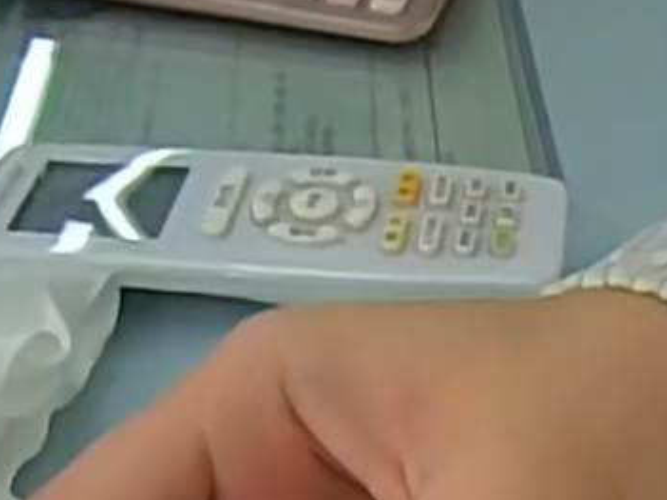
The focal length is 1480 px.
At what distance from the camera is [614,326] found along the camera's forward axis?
229mm

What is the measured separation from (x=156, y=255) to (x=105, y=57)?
152mm

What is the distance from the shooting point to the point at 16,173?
40.9 cm

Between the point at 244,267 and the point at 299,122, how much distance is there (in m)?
0.103

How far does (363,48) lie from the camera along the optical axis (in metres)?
0.494

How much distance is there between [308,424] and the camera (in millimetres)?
219

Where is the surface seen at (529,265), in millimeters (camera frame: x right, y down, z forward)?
(48, 4, 362)

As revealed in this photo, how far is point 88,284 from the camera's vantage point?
1.237 feet

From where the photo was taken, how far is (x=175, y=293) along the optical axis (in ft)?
1.256

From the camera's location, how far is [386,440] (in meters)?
0.216

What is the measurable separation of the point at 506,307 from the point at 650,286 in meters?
0.023

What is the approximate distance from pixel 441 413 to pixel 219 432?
33mm

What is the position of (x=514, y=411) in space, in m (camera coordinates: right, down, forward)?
(0.025, 0.023, 0.209)

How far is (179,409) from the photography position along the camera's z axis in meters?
0.220

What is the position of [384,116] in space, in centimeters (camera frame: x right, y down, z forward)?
(1.6, -4.3, 47.5)

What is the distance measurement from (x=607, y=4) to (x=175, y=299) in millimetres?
264

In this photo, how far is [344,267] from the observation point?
1.207 feet
